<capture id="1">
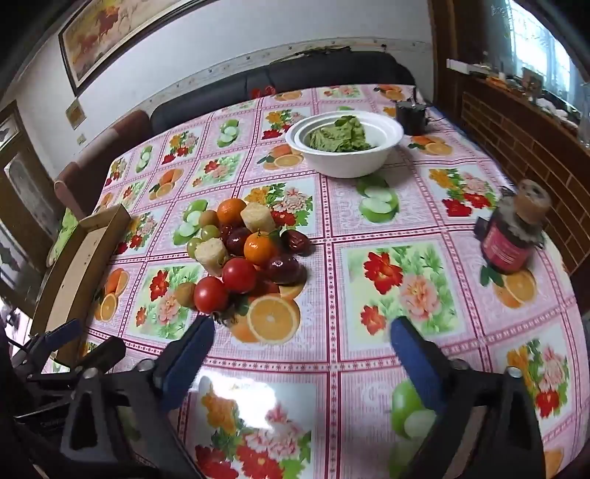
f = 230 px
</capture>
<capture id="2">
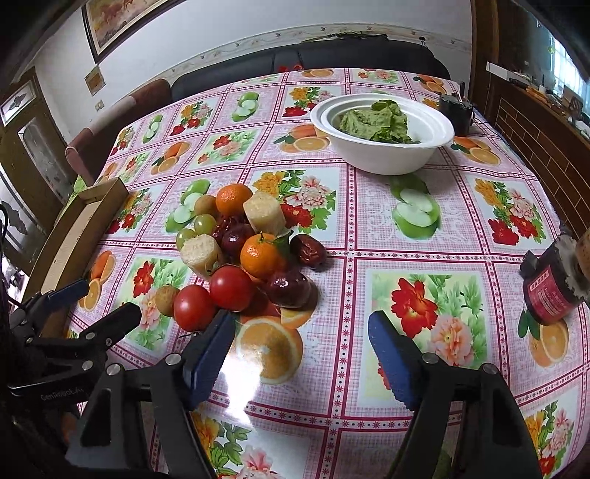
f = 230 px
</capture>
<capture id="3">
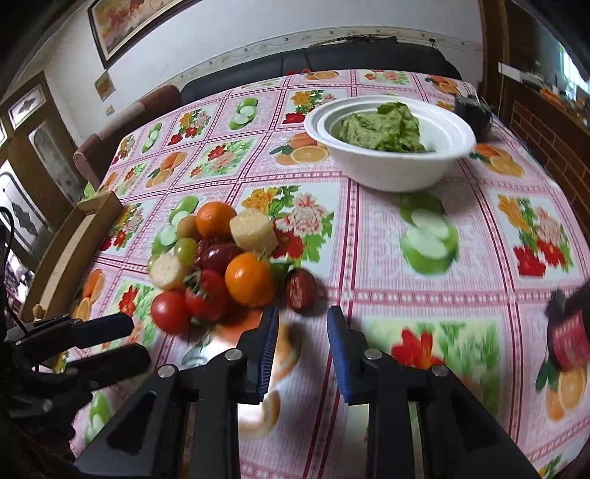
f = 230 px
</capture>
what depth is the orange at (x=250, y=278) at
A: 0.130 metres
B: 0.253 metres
A
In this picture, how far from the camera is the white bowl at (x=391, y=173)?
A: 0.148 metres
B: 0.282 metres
A
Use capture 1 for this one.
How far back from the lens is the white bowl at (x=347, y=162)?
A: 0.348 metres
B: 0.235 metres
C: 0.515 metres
B
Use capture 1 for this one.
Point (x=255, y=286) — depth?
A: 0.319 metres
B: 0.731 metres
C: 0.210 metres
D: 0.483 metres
C
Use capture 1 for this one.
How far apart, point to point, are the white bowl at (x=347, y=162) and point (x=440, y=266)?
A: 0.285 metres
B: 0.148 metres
B
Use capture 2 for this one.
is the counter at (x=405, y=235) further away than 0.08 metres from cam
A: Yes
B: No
A
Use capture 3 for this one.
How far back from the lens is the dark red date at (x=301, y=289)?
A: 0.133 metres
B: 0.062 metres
A
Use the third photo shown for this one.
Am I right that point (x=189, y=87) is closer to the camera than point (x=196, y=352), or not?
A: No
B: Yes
A
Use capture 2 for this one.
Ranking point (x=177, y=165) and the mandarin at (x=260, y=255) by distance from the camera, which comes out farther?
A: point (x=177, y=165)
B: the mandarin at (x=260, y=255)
A
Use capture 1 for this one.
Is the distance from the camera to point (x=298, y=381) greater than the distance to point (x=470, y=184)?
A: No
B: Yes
A
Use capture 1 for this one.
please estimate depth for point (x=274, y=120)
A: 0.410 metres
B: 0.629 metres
A
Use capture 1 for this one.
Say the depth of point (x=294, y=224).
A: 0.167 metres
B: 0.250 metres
B
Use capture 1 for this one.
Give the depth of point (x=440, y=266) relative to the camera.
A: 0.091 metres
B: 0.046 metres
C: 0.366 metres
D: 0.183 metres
D
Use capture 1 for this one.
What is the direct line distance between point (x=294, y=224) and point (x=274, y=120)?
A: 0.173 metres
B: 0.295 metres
B
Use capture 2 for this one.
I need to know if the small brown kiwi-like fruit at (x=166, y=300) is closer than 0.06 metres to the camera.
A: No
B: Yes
A
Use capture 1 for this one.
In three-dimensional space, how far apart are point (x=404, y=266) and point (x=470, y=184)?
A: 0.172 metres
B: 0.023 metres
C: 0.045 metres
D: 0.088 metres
A
